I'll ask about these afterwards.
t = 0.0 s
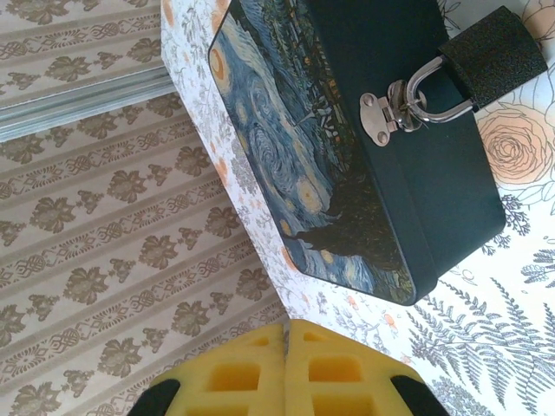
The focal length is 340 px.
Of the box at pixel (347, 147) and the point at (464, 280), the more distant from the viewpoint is the point at (464, 280).
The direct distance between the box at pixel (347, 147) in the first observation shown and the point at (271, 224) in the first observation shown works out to 36 centimetres.
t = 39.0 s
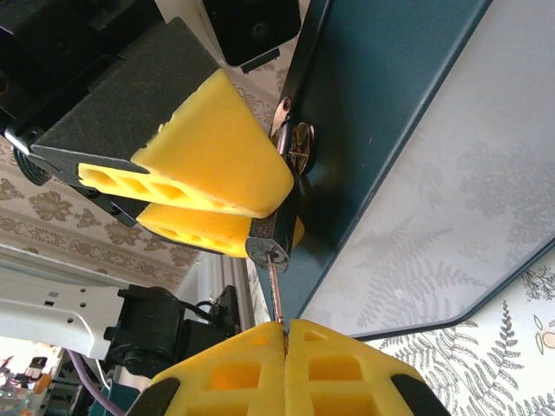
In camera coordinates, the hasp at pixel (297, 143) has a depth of 13 centimetres.
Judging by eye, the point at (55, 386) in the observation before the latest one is 56 centimetres from the camera.
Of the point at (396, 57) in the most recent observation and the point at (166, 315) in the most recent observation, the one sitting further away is the point at (166, 315) in the most recent observation.
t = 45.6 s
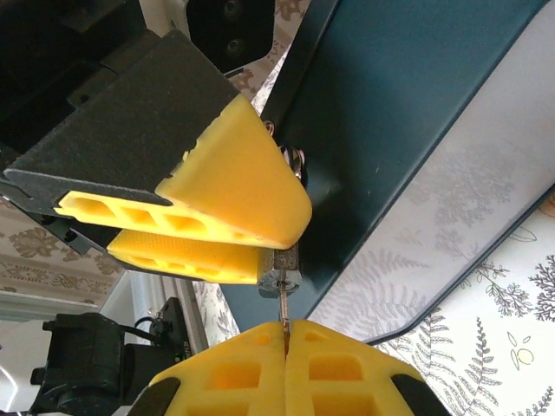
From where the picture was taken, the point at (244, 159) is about 8 centimetres away.
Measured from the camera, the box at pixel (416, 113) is 9 centimetres away.
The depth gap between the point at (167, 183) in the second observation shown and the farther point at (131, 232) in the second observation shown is 59 centimetres.
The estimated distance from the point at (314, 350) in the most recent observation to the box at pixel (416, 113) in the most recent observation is 7 centimetres.
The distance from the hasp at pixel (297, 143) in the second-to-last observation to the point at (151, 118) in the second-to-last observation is 6 centimetres.
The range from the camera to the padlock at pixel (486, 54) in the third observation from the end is 13 centimetres.
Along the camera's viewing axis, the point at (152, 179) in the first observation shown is 67 centimetres out.
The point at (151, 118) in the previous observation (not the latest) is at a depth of 9 centimetres.
